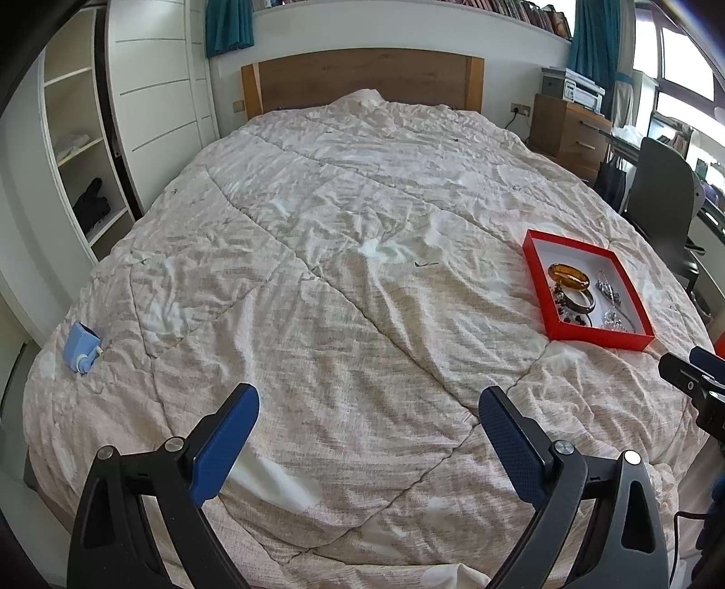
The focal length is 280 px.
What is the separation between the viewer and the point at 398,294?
0.34 meters

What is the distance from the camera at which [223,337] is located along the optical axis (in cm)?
31.0

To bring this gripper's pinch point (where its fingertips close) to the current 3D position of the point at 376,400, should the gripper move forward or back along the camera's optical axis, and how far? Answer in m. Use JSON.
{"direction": "forward", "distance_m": 0.140}

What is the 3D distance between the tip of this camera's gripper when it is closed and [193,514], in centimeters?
10.0

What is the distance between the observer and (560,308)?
327 mm

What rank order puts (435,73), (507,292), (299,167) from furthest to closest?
(435,73) > (299,167) > (507,292)

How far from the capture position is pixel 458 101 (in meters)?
1.40

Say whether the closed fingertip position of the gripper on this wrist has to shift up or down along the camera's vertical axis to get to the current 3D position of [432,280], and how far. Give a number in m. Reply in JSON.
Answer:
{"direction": "up", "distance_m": 0.072}

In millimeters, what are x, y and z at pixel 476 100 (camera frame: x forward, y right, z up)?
(1375, 716, 1380)

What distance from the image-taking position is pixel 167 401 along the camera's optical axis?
24.9 centimetres

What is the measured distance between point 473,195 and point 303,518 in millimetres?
635

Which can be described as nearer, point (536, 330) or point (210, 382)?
point (210, 382)

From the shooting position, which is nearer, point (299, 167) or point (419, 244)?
point (419, 244)

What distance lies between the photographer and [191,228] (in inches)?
20.36

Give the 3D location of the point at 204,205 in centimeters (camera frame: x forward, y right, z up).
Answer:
(60.0, -42.6, 26.8)

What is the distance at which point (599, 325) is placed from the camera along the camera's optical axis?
31.0 cm

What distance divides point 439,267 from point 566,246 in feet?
0.89

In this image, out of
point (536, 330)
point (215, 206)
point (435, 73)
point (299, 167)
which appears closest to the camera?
point (536, 330)

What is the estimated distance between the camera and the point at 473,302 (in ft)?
1.10

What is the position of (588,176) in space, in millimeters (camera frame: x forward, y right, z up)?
(1359, 1563, 936)

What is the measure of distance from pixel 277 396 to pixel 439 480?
18.0 centimetres

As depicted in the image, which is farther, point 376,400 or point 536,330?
point 536,330

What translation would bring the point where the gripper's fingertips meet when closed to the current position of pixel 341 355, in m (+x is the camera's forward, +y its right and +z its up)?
(0.170, -0.029, -0.017)

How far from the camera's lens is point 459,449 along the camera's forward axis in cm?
22.6

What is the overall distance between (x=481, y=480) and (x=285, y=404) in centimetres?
20.2

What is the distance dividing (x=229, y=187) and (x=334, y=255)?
492 millimetres

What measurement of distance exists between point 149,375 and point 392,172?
66.3cm
